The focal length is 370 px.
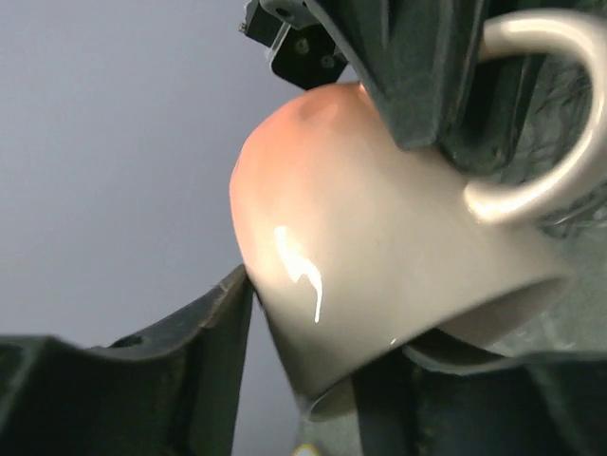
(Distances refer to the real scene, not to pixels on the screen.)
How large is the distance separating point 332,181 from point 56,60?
62.6 cm

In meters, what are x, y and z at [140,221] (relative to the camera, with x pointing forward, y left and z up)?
(0.590, 0.258, 0.014)

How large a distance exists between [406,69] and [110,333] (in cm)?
61.9

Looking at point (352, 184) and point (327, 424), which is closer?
point (352, 184)

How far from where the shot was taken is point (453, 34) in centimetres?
7.9

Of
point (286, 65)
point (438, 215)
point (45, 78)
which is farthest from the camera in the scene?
point (45, 78)

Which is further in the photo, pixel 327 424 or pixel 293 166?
pixel 327 424

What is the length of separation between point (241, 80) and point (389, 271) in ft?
2.080

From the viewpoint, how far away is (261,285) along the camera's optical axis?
112mm

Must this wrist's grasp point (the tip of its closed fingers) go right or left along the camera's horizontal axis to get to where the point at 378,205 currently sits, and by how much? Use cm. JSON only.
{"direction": "right", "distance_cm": 1.8}

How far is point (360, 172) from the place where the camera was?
0.318ft

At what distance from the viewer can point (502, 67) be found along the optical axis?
0.093 m

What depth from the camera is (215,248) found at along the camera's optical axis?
635 millimetres

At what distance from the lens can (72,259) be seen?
0.556 metres

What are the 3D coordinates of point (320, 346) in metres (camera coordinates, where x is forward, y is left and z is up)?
(0.095, -0.005, -0.030)

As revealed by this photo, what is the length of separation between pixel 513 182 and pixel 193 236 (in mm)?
471

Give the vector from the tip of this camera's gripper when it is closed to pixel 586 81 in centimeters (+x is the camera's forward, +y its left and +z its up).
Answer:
(20.9, -27.6, 16.4)

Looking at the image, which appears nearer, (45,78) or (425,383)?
(425,383)

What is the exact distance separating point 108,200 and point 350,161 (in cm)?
56.8

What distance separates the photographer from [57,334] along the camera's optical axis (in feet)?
1.797

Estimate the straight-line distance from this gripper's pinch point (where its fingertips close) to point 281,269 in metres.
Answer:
0.047

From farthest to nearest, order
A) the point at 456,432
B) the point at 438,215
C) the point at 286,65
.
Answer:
the point at 286,65 > the point at 438,215 > the point at 456,432

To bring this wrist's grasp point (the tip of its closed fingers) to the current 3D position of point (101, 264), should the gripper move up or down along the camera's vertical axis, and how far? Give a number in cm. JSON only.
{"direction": "down", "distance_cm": 3.4}

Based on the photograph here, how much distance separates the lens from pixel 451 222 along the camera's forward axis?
86 mm

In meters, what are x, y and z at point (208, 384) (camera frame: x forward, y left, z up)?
(0.069, 0.018, -0.029)

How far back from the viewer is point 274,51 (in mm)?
211

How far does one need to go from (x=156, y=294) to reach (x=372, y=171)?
577 millimetres
